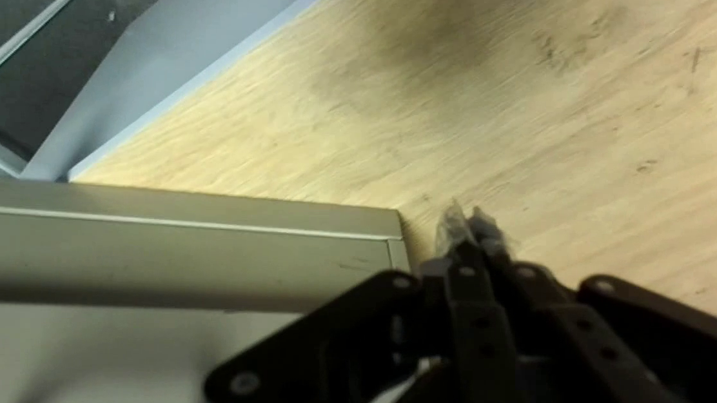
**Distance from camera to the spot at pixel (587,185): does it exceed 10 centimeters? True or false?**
true

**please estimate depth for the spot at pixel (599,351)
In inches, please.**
The spot at pixel (599,351) sits about 3.5 inches away.

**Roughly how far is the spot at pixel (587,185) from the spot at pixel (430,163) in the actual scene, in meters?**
About 0.124 meters, straight-line.

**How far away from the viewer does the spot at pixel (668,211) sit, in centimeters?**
37.2 centimeters from the camera.

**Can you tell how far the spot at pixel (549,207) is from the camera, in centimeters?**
The camera is 36.2 centimeters from the spot at pixel (549,207).

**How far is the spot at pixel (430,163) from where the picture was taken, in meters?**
The spot at pixel (430,163) sits about 0.331 meters away.

